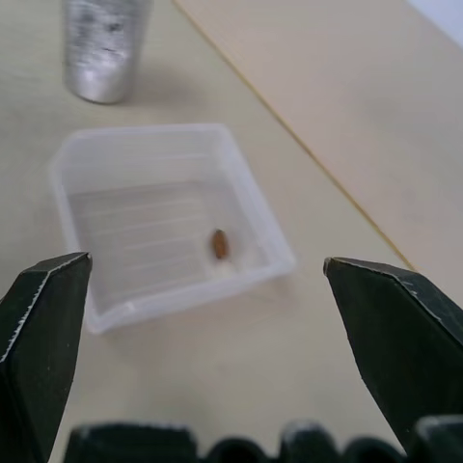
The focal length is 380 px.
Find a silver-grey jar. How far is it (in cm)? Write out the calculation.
Pixel: (104, 29)
Opposite edges: (66, 52), (140, 52)
Span in pixels = 140 - 66 = 74 px
Real span ≈ 5.0 cm
Depth = focal length · real span / span in pixels = 380 · 5.0 / 74 = 25.7 cm
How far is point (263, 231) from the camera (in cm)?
25.8
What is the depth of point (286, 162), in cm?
30.8
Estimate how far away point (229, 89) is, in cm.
33.9
